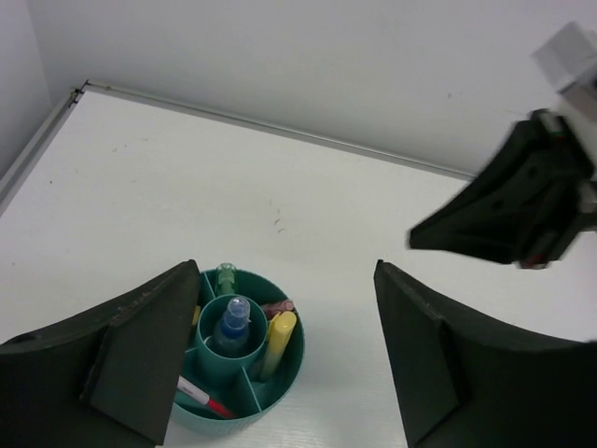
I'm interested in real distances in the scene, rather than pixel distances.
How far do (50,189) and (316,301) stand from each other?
396 millimetres

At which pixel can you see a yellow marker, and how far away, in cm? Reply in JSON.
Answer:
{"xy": [277, 341], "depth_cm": 32.4}

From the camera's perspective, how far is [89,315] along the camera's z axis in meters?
0.092

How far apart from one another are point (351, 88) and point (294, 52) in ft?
0.432

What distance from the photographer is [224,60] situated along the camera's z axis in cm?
67.1

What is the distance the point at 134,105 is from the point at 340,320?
1.692ft

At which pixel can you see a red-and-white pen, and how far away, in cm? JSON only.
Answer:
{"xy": [202, 399], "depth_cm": 33.2}

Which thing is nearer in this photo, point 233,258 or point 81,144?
point 233,258

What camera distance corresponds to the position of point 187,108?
2.316ft

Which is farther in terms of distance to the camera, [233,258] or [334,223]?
[334,223]

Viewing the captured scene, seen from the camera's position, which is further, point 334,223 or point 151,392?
point 334,223

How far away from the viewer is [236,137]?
0.674m

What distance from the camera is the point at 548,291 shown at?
25.27 inches

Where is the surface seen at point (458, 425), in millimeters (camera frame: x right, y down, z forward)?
(32, 41, 74)

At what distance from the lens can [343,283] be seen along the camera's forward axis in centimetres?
53.5

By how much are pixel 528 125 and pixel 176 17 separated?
59.7cm

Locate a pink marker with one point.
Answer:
(278, 306)

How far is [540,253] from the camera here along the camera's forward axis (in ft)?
0.827

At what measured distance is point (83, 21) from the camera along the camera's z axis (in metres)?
0.615

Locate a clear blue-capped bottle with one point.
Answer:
[230, 323]

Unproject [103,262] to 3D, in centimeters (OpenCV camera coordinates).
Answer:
(-24.9, 4.8, 45.3)
